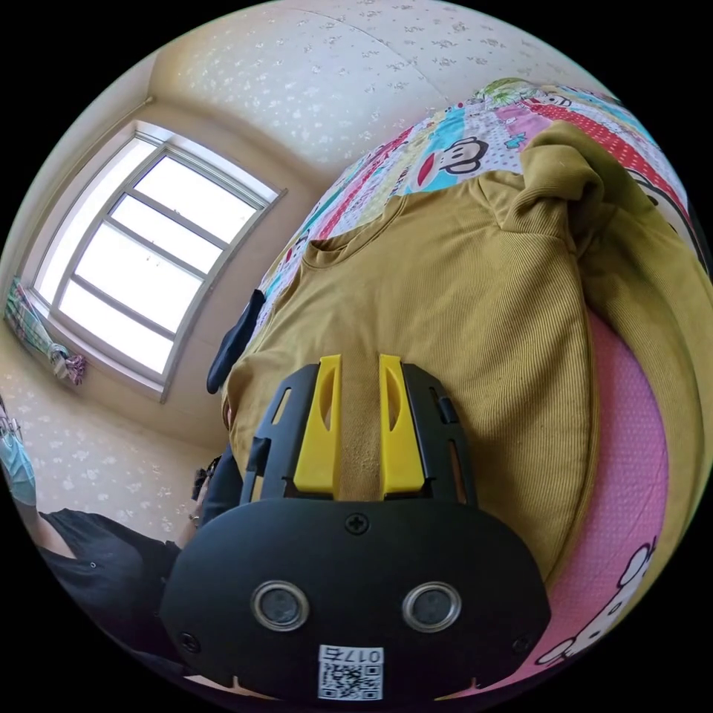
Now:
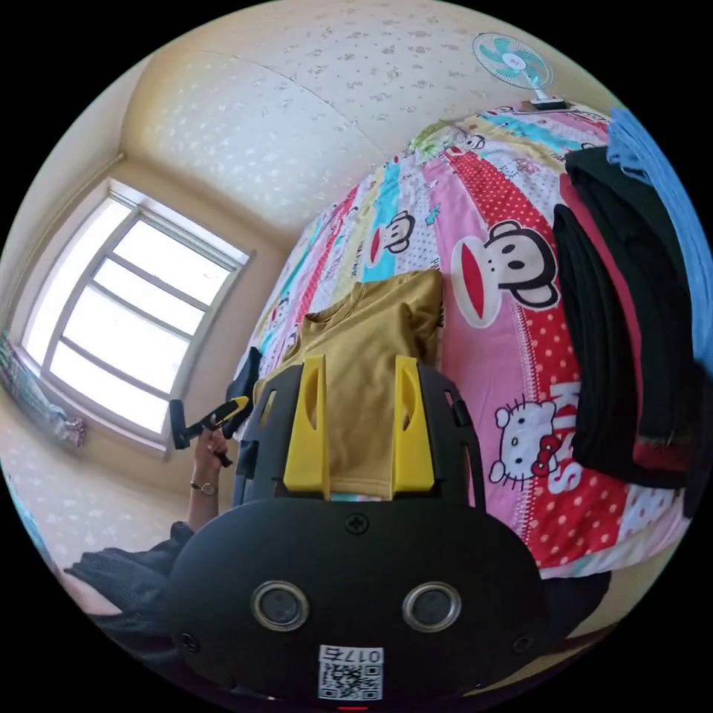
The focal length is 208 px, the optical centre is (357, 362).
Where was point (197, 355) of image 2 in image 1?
[208, 294]
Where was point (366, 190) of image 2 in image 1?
[421, 129]
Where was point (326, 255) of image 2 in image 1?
[360, 187]
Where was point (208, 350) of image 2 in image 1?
[219, 290]
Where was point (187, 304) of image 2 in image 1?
[206, 241]
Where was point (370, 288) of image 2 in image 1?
[414, 201]
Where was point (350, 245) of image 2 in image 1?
[392, 173]
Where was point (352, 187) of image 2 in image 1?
[405, 129]
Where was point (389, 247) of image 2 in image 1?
[448, 168]
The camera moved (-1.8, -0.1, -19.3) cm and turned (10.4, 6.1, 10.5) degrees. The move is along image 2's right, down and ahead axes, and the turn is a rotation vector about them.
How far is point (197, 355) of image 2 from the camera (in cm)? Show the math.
In image 1: (208, 294)
Lens distortion: too large to triangulate
Depth ≈ 144.3 cm
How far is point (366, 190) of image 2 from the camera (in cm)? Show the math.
In image 1: (421, 129)
Lens distortion: too large to triangulate
Depth ≈ 95.4 cm
